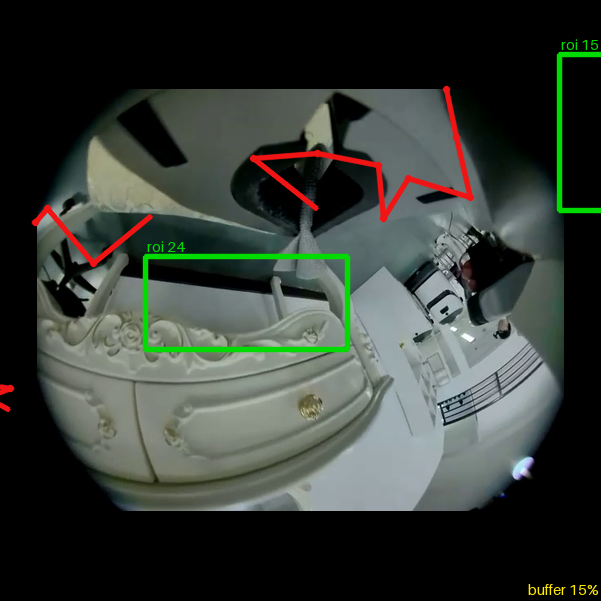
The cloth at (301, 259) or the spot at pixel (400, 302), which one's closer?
the cloth at (301, 259)
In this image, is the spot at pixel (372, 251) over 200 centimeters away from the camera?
no
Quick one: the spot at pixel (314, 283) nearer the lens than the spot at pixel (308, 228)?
no
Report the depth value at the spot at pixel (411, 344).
139.8 centimeters
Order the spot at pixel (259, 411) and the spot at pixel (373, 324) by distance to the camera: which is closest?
the spot at pixel (259, 411)
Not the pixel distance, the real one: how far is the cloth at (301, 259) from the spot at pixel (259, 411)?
17.5 centimeters
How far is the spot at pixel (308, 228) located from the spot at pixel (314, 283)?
98.1 centimeters
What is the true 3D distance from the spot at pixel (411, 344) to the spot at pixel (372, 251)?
150.8 centimeters
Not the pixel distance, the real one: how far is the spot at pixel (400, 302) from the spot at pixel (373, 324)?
36.6 centimeters
